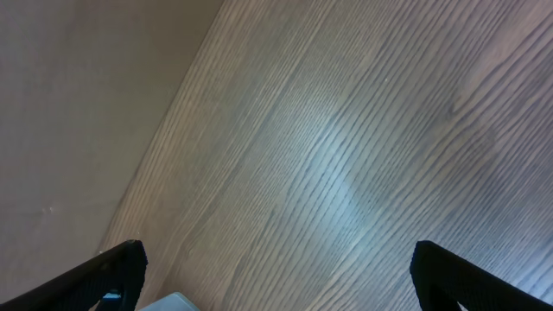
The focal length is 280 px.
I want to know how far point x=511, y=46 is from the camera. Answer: 0.321 metres
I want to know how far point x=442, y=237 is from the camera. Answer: 0.345 metres
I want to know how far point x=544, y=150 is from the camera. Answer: 0.311 metres
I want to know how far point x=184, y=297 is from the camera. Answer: 0.478 metres
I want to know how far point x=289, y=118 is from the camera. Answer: 0.414 metres
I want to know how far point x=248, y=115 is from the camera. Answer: 0.438 metres
